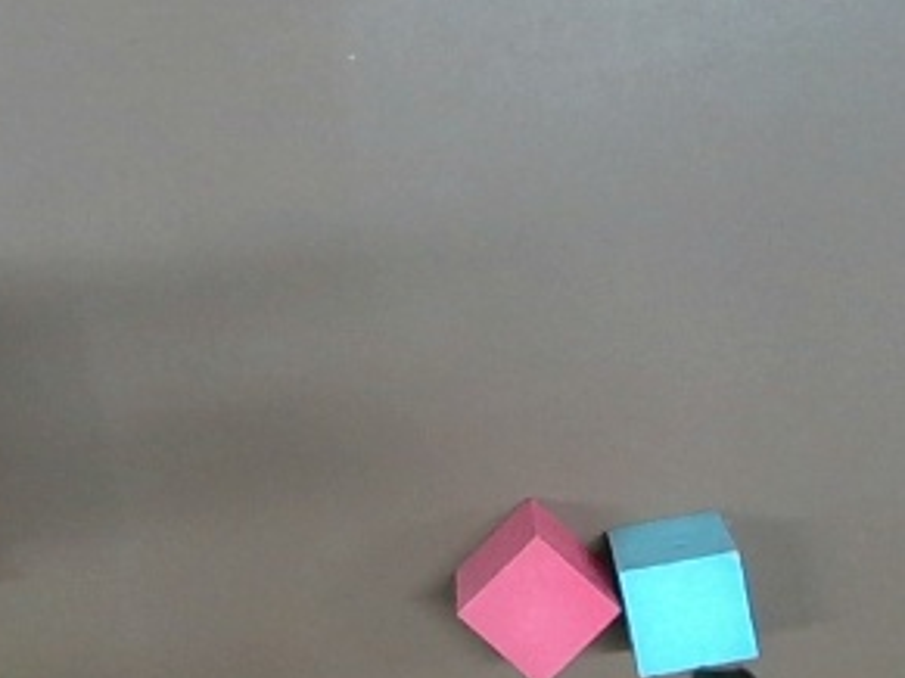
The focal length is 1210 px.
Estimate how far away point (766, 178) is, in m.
0.627
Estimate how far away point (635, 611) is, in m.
0.605
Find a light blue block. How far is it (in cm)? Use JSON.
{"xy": [679, 564], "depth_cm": 60.3}
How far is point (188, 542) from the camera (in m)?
0.665
